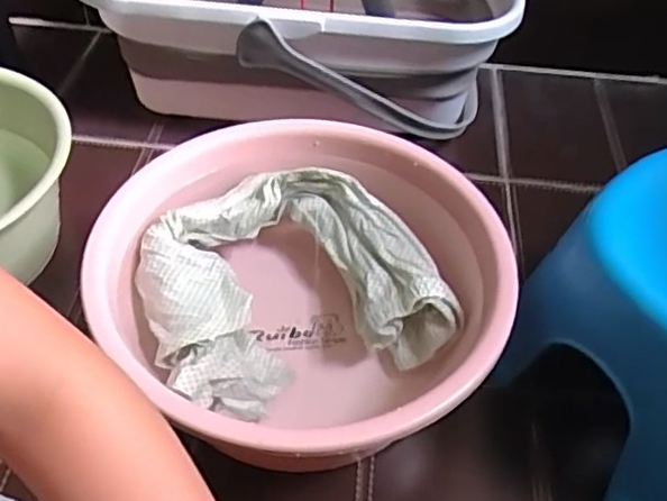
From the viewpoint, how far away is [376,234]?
63.7 cm

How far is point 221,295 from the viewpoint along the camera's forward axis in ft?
1.856

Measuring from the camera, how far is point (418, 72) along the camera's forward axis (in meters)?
0.782

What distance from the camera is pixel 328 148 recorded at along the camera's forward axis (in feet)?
2.236

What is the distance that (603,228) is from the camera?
0.530 meters

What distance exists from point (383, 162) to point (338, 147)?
0.047 metres

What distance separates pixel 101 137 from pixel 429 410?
0.606 m

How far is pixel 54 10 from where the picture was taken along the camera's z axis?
104.6 centimetres

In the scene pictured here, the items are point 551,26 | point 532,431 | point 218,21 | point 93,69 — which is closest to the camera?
point 532,431

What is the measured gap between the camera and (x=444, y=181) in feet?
2.079

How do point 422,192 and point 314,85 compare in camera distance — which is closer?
point 422,192

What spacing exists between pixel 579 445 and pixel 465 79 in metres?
0.429

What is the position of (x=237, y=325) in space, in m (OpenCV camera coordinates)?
(-0.077, 0.060, 0.548)

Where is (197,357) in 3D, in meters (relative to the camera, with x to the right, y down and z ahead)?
(-0.105, 0.082, 0.524)

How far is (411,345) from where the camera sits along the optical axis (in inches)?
22.93

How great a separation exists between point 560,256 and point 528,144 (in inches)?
17.73

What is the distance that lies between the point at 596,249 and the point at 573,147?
1.499ft

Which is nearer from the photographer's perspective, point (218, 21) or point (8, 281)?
point (8, 281)

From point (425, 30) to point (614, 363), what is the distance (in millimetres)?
405

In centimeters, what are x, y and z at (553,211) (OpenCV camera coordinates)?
(28.7, -5.1, 88.9)

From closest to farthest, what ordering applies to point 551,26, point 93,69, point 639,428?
point 639,428
point 551,26
point 93,69

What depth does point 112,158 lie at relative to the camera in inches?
34.78

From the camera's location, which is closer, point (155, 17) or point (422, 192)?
point (422, 192)
